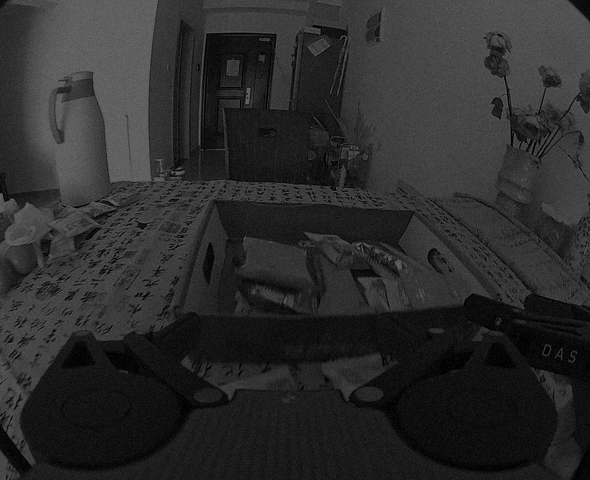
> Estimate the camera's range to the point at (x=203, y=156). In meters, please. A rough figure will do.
Roughly 3.9m from the viewpoint.
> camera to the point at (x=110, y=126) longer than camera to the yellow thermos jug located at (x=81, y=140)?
Yes.
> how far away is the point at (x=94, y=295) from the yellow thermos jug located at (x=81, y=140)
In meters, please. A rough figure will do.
Estimated: 0.4m.
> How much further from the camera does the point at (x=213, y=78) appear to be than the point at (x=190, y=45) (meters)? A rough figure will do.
I'd say 0.9m.
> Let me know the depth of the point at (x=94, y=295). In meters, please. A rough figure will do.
Roughly 0.3m.
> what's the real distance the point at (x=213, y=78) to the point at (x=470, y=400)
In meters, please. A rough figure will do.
My estimate is 5.0m.
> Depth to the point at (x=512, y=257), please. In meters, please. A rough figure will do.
The point at (x=512, y=257) sits about 0.4m away.
